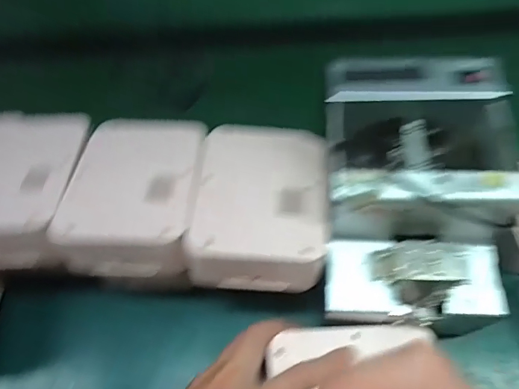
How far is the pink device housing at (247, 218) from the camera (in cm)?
32.3
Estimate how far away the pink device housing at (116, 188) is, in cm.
33.7
